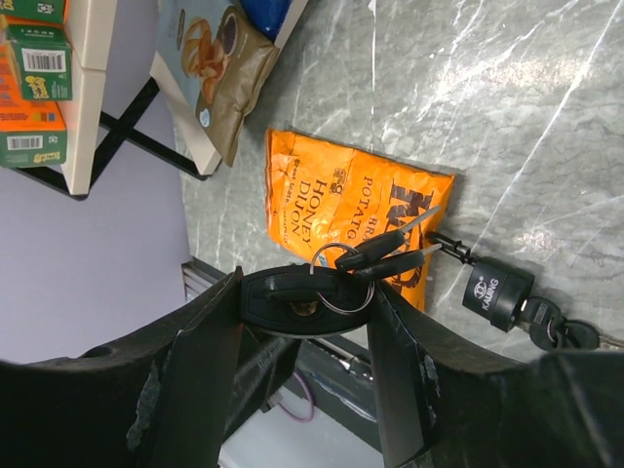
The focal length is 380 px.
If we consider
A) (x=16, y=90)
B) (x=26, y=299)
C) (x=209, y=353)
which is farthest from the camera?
(x=26, y=299)

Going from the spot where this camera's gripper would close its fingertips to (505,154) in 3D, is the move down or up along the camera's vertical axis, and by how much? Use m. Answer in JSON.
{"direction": "up", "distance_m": 0.087}

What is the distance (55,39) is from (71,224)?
432 mm

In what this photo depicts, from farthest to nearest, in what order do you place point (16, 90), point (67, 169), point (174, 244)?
point (174, 244) → point (67, 169) → point (16, 90)

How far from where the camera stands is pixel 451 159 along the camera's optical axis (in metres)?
0.372

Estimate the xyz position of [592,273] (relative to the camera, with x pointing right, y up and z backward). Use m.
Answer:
(0.223, -0.034, -0.309)

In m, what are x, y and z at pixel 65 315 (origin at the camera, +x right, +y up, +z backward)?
(-0.493, -0.162, -0.738)

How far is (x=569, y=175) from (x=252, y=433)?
81.9 centimetres

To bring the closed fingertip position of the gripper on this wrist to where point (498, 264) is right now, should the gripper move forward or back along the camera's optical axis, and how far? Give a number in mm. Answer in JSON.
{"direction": "forward", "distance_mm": 201}

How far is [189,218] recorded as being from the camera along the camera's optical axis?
2.698 feet

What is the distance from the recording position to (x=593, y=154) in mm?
290

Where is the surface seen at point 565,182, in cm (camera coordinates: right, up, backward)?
(19.9, 4.0, -30.7)

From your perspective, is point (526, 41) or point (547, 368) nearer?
point (547, 368)

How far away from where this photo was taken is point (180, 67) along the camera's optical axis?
0.571 m

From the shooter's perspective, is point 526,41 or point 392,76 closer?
point 526,41

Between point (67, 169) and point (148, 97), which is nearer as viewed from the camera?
point (67, 169)

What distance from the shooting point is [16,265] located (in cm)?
66.6

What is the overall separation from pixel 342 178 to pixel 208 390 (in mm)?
385

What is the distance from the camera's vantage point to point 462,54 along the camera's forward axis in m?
0.341

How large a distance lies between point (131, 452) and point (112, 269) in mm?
826

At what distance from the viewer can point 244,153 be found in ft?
2.032

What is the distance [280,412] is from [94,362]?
2.446ft

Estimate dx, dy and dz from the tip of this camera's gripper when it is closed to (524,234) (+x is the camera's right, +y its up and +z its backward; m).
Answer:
(0.189, 0.016, -0.191)

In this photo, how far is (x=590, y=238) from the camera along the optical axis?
0.998 feet

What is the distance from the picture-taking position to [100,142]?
2.019 ft

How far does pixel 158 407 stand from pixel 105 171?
0.789 m

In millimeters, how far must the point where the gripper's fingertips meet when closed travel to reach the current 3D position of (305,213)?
345
